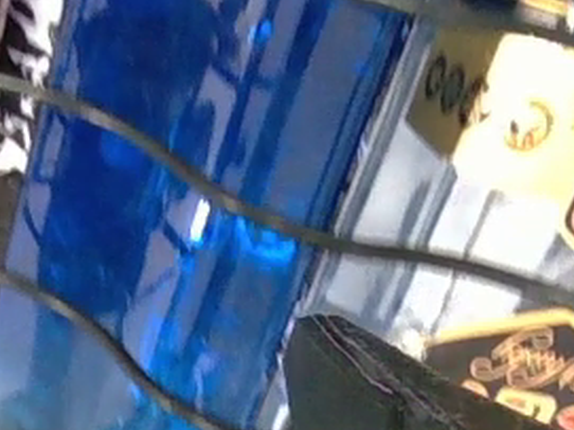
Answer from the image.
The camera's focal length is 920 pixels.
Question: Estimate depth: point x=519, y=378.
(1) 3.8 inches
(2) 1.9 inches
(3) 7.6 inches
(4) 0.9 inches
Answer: (3)

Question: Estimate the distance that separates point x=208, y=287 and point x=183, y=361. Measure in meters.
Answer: 0.022 meters

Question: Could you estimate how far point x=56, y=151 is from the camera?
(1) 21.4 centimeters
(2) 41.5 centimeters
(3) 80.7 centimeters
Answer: (1)

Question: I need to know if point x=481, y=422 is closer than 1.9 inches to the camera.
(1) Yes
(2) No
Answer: (2)

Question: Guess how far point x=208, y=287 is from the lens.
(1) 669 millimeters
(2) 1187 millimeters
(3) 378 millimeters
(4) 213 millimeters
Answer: (4)

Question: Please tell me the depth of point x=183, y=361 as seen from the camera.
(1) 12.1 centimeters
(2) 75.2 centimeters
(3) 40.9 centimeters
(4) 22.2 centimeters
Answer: (4)

